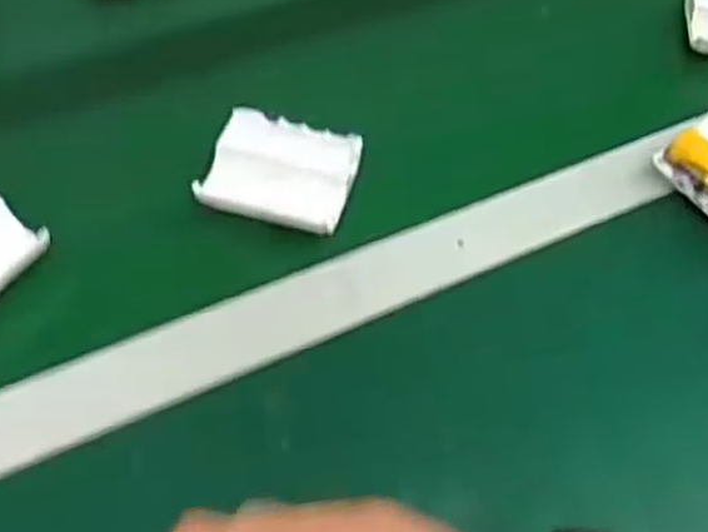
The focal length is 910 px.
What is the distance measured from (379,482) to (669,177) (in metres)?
0.241

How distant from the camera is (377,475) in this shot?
0.440 meters

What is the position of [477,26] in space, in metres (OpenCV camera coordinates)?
(0.092, -0.179, 0.670)

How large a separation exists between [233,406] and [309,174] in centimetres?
14.1

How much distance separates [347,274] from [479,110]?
10.01 inches

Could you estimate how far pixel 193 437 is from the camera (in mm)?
428

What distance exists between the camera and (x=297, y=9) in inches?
26.79

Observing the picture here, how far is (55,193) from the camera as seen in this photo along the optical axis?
2.173 feet

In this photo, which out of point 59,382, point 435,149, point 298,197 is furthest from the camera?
point 435,149

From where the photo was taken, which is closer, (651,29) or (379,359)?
(379,359)

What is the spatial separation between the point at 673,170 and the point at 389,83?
25.1 centimetres

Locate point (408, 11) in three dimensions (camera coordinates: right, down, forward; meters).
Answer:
(0.041, -0.193, 0.678)

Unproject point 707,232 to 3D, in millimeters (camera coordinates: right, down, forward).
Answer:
(198, -20, 515)

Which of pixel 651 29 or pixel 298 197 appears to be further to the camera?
pixel 651 29

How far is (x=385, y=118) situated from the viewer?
704mm

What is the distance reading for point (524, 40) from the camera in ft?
2.161

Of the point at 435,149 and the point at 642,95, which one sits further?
the point at 435,149

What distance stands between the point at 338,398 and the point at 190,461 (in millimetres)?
74

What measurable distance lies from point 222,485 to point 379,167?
0.345 m

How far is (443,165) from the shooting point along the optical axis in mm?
704

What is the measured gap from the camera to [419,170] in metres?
0.709

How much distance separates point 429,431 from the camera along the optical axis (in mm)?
449

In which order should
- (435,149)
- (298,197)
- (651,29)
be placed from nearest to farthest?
(298,197), (651,29), (435,149)
